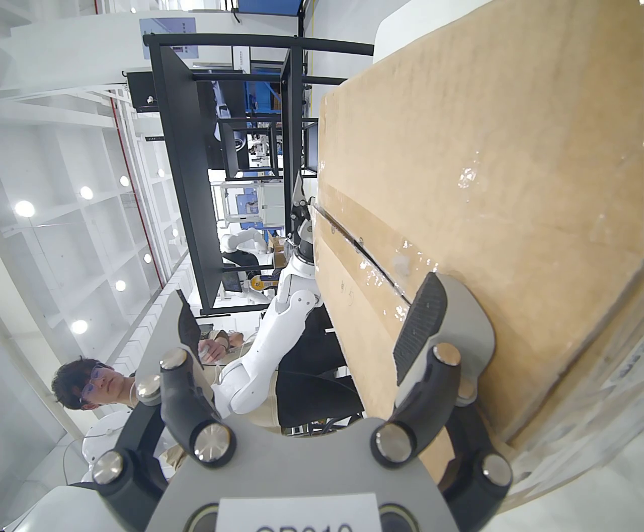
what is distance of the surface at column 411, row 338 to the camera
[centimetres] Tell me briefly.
Estimated at 8.4cm.

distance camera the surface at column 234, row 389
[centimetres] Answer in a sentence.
It's roughly 54.8cm from the lens.

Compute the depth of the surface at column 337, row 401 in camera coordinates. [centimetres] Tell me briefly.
Estimated at 86.3cm.

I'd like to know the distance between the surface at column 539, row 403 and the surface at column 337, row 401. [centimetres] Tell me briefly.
Best guess: 92.4cm.

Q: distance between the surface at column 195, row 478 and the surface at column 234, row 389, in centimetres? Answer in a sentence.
That's roughly 57.4cm.

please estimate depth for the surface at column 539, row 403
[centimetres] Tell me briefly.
About 6.1cm from the camera.

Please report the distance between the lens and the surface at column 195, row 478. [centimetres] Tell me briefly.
Roughly 5.0cm from the viewpoint.

